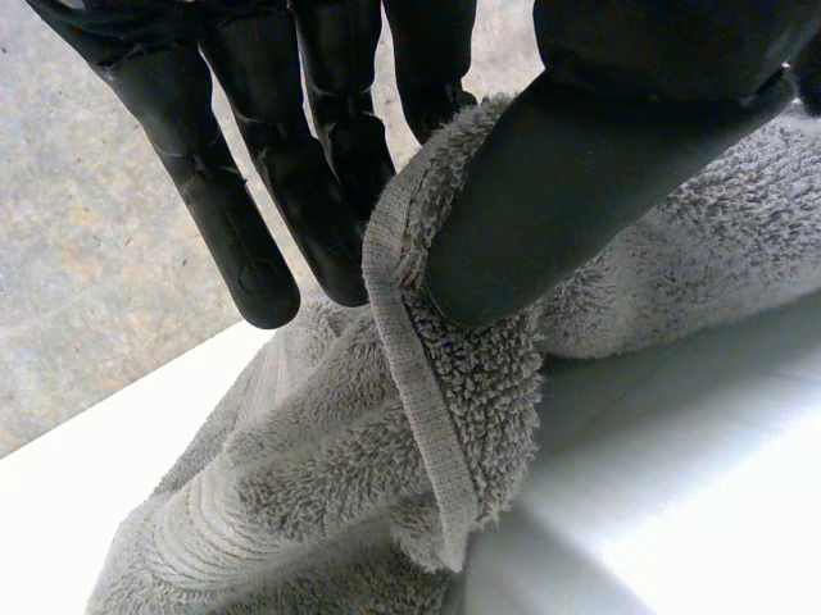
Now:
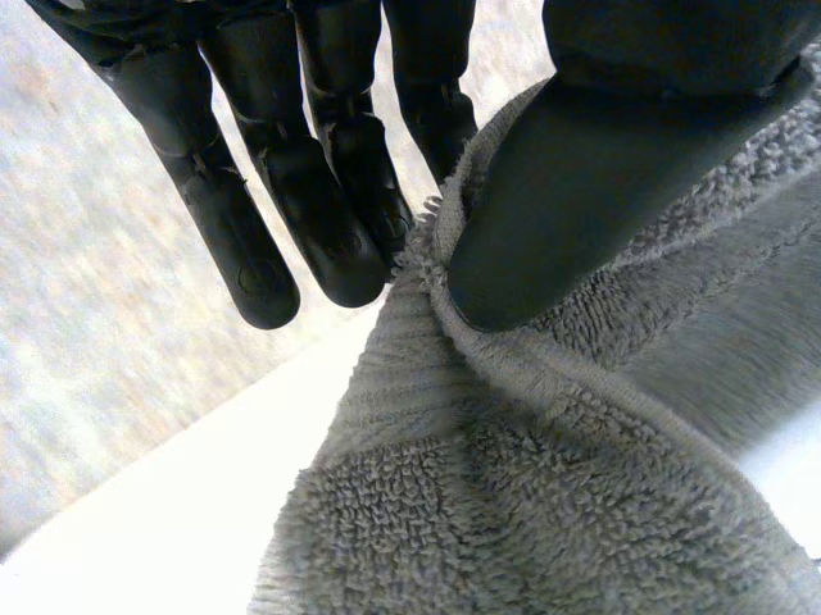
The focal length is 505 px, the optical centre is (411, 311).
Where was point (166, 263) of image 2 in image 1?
[118, 218]
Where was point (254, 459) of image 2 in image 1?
[202, 404]
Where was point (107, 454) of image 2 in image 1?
[50, 402]
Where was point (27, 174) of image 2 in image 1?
out of view
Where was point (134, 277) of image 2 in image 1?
[84, 229]
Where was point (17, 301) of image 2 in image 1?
out of view
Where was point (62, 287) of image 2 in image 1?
[8, 235]
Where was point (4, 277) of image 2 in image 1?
out of view
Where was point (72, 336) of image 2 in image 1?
[18, 284]
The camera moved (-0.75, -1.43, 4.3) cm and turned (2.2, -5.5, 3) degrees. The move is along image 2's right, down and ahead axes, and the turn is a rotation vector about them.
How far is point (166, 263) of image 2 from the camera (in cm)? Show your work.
In image 1: (118, 218)
Lens distortion: small
Without the rotation = (118, 218) rotated by (-2.2, 5.5, -3) degrees = (177, 255)
Shift in x = 177 − 166 = 11 px
Pixels from centre = 177 − 411 = -234 px
Depth = (focal length × move right − pixels from centre × move ahead) / shift = (505 × (-0.75) − (-234) × 4.3) / 11 = (-378.75 − (-1006.2)) / 11 = 627.45 / 11 = 57.0 cm
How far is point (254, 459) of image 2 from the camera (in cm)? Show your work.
In image 1: (202, 404)
Lens distortion: small
Without the rotation = (202, 404) rotated by (-2.2, 5.5, -3) degrees = (261, 430)
Shift in y = 430 − 459 = -29 px
Pixels from centre = 430 − 311 = 119 px
Depth = (focal length × move down − pixels from centre × move ahead) / shift = (505 × (-1.43) − 119 × 4.3) / (-29) = (-722.15 − 511.7) / (-29) = -1233.85 / (-29) = 42.5 cm
